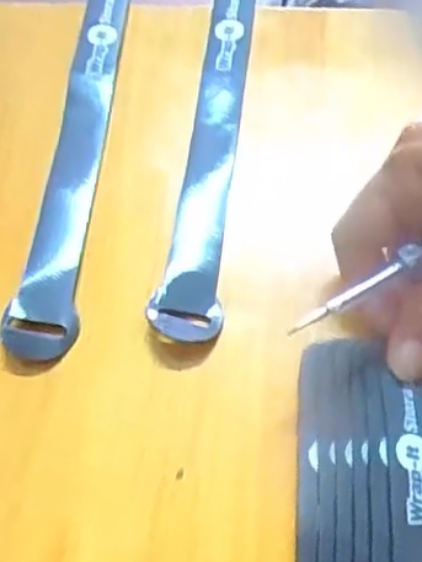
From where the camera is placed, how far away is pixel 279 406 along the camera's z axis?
251 mm

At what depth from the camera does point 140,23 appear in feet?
1.10

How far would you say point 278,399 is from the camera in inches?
9.95

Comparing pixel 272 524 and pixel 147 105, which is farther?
pixel 147 105

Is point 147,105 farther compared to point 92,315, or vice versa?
point 147,105

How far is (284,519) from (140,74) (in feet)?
0.67

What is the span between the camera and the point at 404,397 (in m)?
0.24

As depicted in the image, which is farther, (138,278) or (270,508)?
(138,278)

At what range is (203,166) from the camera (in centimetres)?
31.6

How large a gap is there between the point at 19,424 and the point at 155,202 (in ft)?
0.35

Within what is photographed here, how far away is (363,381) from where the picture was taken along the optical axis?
244 millimetres

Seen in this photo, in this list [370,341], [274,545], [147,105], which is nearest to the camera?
[274,545]

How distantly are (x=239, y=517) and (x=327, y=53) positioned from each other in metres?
0.23

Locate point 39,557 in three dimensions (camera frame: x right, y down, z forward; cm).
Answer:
(-5.6, 9.1, 23.1)

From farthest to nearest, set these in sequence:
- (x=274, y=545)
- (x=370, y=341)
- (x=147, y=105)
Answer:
(x=147, y=105)
(x=370, y=341)
(x=274, y=545)

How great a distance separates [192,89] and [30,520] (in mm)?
197

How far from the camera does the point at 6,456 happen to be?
24.8cm

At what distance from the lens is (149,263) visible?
0.29 meters

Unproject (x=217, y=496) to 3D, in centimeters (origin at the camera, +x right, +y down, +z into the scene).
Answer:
(0.2, 7.4, 23.7)

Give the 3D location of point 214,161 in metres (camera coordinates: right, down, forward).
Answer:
(0.002, -0.052, 0.314)

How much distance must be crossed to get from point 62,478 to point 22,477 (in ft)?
0.04

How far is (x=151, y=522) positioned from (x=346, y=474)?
0.223ft

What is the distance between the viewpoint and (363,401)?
9.47 inches
